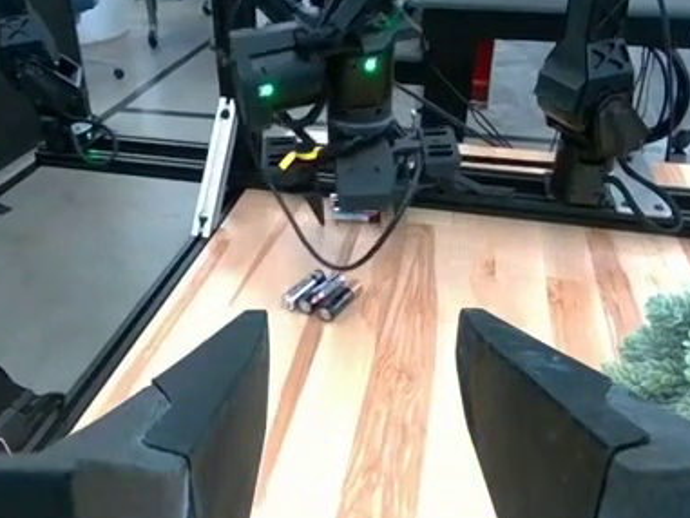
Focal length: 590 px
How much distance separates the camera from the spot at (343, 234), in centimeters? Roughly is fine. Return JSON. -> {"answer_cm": 60}
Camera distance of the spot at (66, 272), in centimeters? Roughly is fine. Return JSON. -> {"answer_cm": 193}
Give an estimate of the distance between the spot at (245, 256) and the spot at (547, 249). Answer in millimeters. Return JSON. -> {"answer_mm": 293}
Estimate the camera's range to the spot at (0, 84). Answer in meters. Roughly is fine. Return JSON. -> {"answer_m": 2.37}
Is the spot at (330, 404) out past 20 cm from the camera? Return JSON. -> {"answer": true}
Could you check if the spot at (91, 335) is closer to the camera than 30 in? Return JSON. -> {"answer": false}
